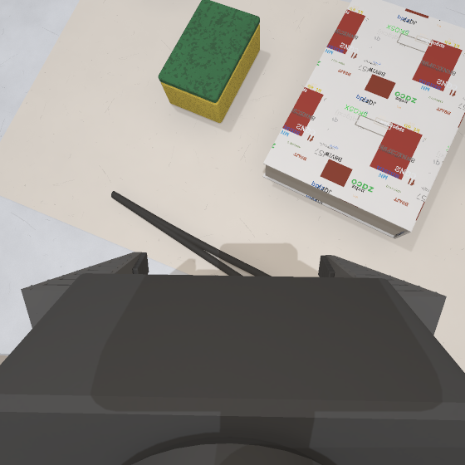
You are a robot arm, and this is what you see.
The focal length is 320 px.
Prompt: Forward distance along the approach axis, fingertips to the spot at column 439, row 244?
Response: 118 mm or so.

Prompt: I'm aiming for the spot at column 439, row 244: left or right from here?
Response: Right!

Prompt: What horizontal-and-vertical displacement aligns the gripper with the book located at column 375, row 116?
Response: Roughly 119 mm right and 56 mm up.

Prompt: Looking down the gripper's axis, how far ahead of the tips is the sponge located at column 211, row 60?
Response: Estimated 189 mm.

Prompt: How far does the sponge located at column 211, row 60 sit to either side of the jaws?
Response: Maybe 21 mm left.

